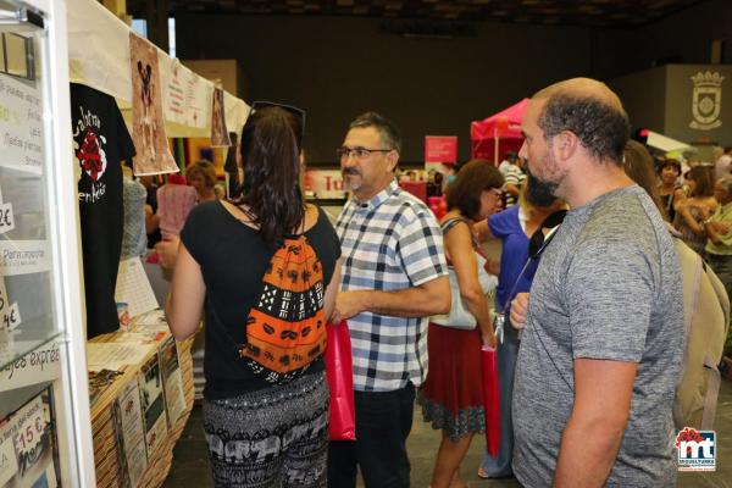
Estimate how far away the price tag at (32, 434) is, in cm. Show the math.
Endpoints: (29, 403), (32, 465)
True span ≈ 10.1 cm
Span in the image = sqrt((32 - 29)^2 + (465 - 403)^2) = 62 px
Focal length ≈ 580 px
Distance from the camera = focal length * true span / span in the image = 580 * 10.1 / 62 = 94.5 cm
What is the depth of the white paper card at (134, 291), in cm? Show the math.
Endpoints: (121, 260), (141, 315)
True span ≈ 23.2 cm
Span in the image = sqrt((141 - 121)^2 + (315 - 260)^2) = 59 px
Distance from the camera = focal length * true span / span in the image = 580 * 23.2 / 59 = 228.1 cm
